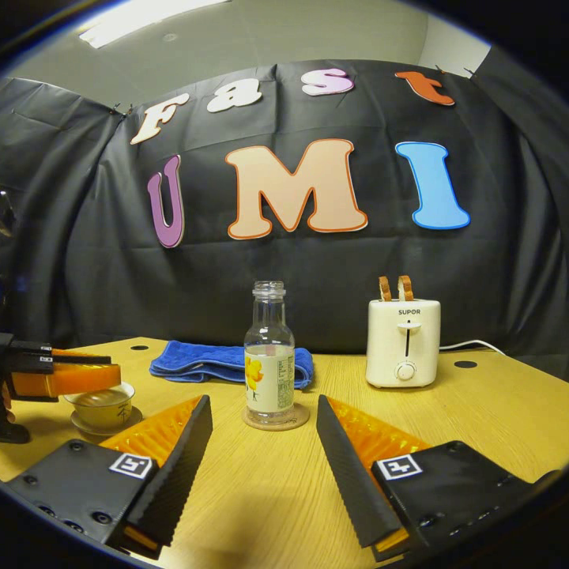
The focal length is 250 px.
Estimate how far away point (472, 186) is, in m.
0.466
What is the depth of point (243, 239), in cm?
67.9
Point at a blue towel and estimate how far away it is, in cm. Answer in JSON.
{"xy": [191, 362], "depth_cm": 44.1}
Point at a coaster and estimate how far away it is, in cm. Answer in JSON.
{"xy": [296, 416], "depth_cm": 30.3}
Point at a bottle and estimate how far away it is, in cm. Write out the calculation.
Position in the image: (268, 342)
Edge pixels: (245, 353), (293, 353)
Size in the image = 293 − 245 = 48 px
Physical size ≈ 5.5 cm
Distance = focal length × physical size ÷ size in the image = 250 × 5.5 ÷ 48 = 28.6 cm
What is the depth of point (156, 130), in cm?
81.9
